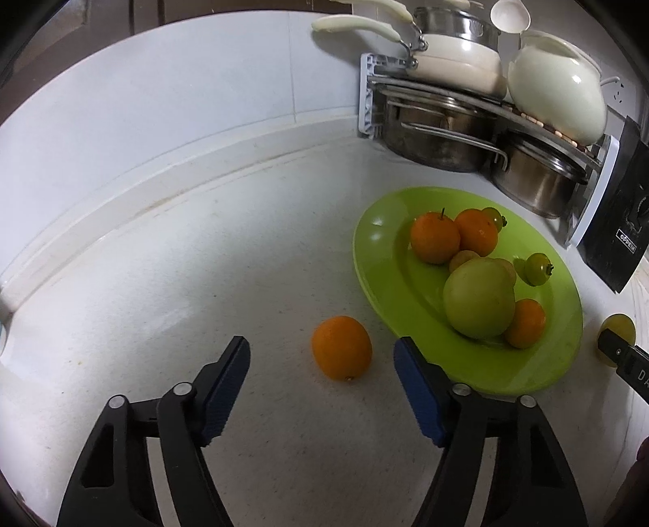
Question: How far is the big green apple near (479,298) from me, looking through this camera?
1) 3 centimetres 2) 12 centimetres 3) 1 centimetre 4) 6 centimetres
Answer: 2

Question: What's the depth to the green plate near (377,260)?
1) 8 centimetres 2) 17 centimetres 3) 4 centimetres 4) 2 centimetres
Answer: 2

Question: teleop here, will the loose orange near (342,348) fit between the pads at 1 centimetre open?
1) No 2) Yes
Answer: 1

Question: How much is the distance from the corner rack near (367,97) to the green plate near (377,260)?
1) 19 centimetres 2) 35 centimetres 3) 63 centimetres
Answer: 2

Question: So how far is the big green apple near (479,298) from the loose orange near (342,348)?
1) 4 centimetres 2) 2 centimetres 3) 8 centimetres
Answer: 3

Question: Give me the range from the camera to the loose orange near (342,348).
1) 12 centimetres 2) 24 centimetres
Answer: 1

